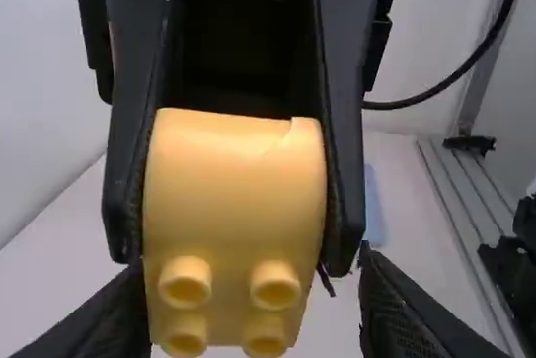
Prompt: How long is it, the yellow block seen at (231,210)? Roughly is fine.
Response: 5 centimeters

Prompt: Work out how far the yellow block seen at (231,210) is from the camera's viewpoint. Roughly is fine.
Response: 6 centimeters

Prompt: Would a ruler show the yellow block seen at (231,210) as wider than 5 centimeters?
Response: no

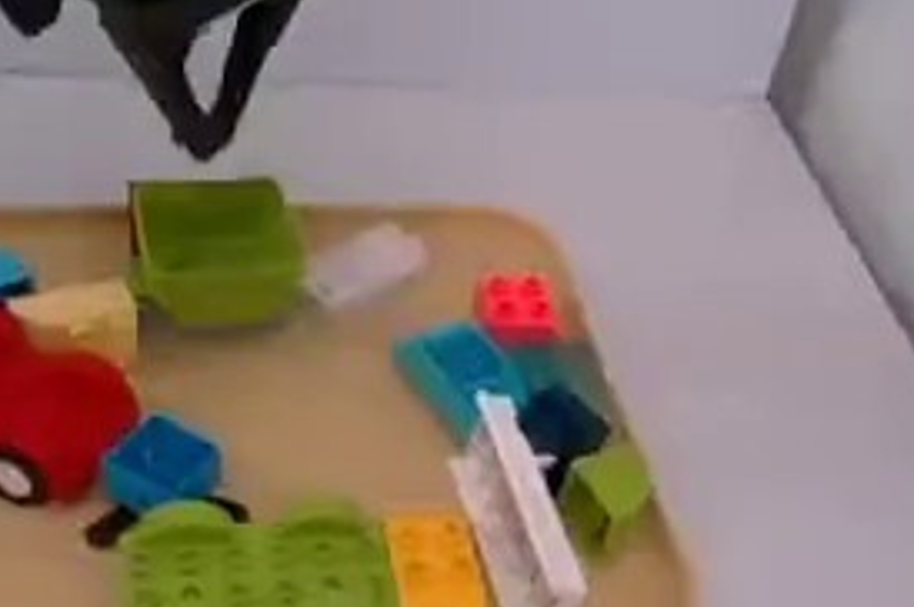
Prompt: Work out how far the green car seen at (258,595) is from the camera's viewpoint. Roughly is fine.
Response: 45 centimeters

Prompt: Would a ruler show the green open box seen at (215,251) as wider than 20 centimeters?
Response: no

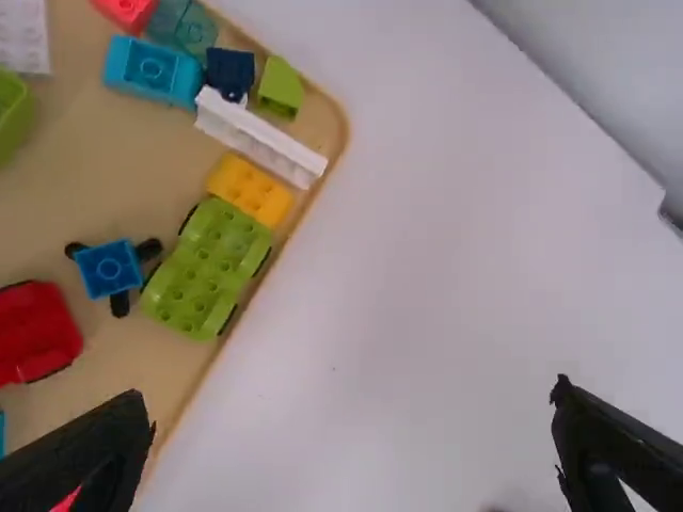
Prompt: Work out how far the yellow brick seen at (249,189) is from the camera's viewpoint. Roughly is fine.
Response: 30 centimeters

Prompt: Would a ruler show the yellow brick seen at (249,189) as wider than 1 centimeter?
Response: yes

